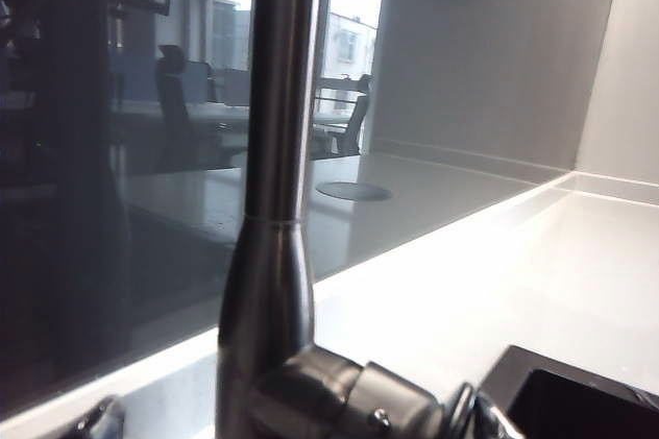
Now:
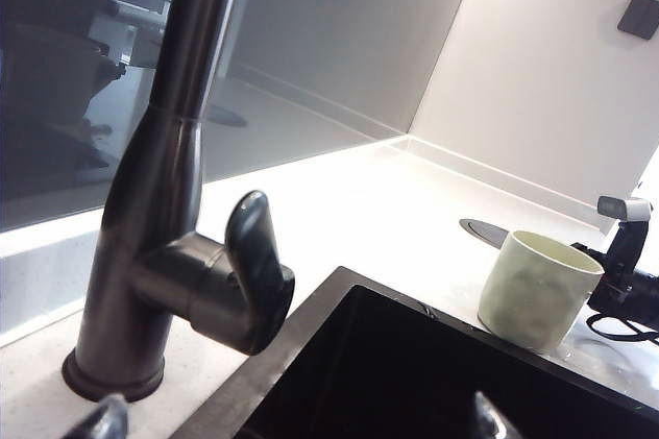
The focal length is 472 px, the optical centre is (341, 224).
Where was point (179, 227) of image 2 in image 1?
[294, 342]
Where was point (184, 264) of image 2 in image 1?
[301, 387]
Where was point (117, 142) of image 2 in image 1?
hidden
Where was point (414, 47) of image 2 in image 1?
[562, 78]
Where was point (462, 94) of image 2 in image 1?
[634, 114]
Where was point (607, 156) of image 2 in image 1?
out of view
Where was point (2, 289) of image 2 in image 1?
[142, 420]
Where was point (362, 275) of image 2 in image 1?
[541, 355]
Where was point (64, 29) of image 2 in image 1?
[176, 153]
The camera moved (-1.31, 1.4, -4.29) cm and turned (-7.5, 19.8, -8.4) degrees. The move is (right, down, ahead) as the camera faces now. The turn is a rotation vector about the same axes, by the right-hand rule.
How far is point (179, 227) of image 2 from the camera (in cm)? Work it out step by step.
In image 1: (294, 342)
Lens distortion: small
Without the rotation = (294, 342) rotated by (7.5, -19.8, 8.4) degrees = (105, 265)
Shift in x = 105 - 179 = -74 px
Pixels from centre = 105 - 341 = -236 px
Depth = (focal length · move right - pixels from centre · move ahead) / shift = (472 · (-1.31) - (-236) · (-4.29)) / (-74) = (-618.32 - 1012.44) / (-74) = -1630.76 / (-74) = 22.0 cm
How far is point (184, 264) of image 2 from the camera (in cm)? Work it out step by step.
In image 1: (301, 387)
Lens distortion: small
Without the rotation = (301, 387) rotated by (7.5, -19.8, 8.4) degrees = (108, 313)
Shift in x = 108 - 184 = -76 px
Pixels from centre = 108 - 341 = -233 px
Depth = (focal length · move right - pixels from centre · move ahead) / shift = (472 · (-1.31) - (-233) · (-4.29)) / (-76) = (-618.32 - 999.57) / (-76) = -1617.89 / (-76) = 21.3 cm
